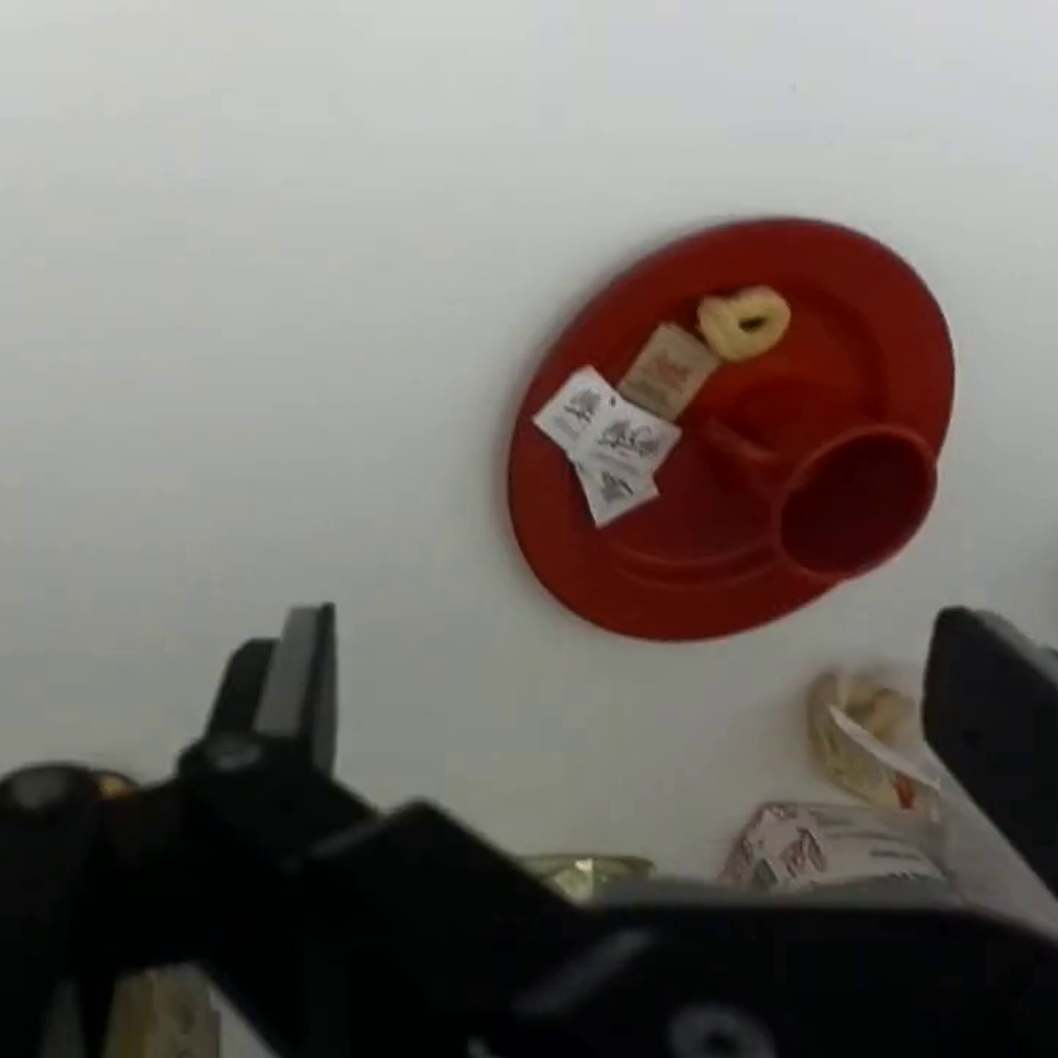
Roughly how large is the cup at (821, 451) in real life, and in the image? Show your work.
True size ≈ 10.7 cm
Endpoints: (783, 391), (889, 557)
Size in the image = √((889 − 783)² + (557 − 391)²) = 197 px
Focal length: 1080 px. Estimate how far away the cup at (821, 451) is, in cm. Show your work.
Distance = focal length × true size ÷ size in the image = 1080 × 10.7 ÷ 197 = 58.7 cm
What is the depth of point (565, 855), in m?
0.762
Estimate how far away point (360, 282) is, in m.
0.529
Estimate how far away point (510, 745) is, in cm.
70.0
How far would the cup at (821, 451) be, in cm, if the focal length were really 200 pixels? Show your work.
Distance = focal length × true size ÷ size in the image = 200 × 10.7 ÷ 197 = 10.9 cm
